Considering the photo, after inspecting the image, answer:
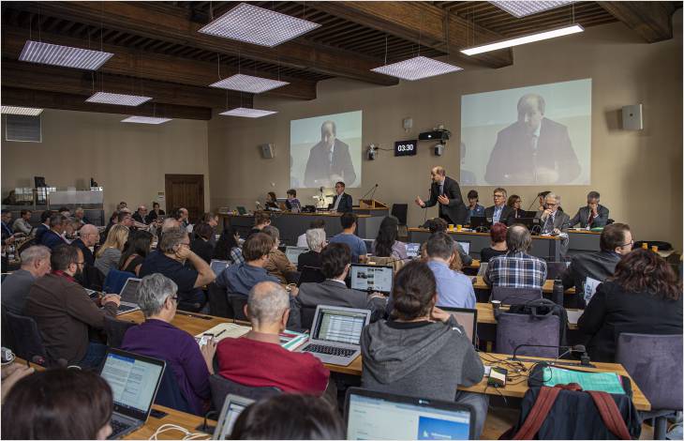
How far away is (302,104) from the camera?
13305mm

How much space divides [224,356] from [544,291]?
3140mm

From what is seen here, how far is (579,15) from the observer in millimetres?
7922

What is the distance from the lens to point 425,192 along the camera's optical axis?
35.6 ft

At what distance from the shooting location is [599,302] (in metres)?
2.86

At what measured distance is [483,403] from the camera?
2283 mm

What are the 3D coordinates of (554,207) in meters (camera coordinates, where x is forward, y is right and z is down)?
(7.63, 3.23, -0.19)

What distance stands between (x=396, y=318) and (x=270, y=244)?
1.80m

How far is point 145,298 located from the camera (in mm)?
2453

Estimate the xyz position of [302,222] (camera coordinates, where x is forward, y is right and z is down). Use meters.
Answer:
(11.00, -0.87, 0.05)

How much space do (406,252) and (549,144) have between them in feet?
16.1

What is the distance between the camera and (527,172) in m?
9.24

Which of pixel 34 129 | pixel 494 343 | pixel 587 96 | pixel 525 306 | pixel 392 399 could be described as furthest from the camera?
pixel 34 129

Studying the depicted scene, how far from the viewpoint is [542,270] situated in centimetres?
394

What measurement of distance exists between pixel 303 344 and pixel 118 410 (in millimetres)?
1069

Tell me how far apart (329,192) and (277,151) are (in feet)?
7.78

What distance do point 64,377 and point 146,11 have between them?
701 cm

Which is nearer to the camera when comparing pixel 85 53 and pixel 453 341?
pixel 453 341

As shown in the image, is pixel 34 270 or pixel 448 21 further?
pixel 448 21

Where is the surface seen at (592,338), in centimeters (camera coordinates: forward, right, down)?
(296, 148, 70)

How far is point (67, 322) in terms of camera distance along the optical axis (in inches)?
122

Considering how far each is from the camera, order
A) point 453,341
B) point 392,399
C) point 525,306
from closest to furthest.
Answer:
1. point 392,399
2. point 453,341
3. point 525,306

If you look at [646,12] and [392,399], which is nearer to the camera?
[392,399]
